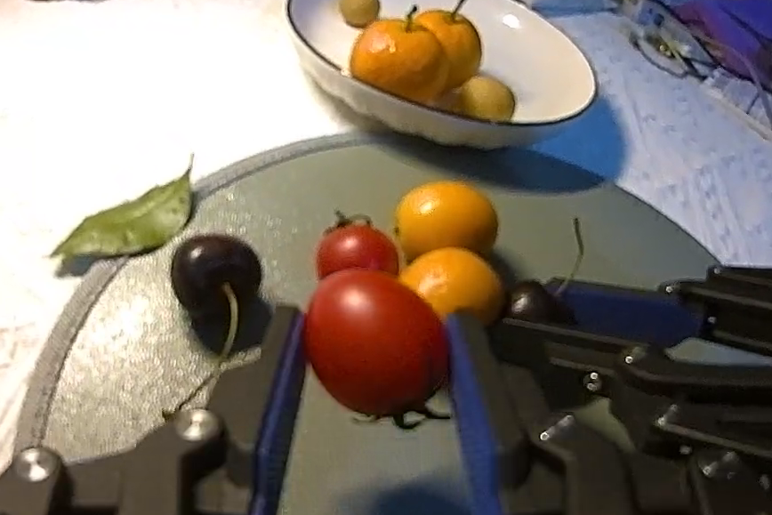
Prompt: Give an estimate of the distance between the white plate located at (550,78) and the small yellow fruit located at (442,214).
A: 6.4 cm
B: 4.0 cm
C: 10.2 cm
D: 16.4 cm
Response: D

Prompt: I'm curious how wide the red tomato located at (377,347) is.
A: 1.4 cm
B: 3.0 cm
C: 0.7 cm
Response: B

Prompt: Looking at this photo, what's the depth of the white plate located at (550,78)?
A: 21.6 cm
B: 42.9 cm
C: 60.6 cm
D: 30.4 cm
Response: D

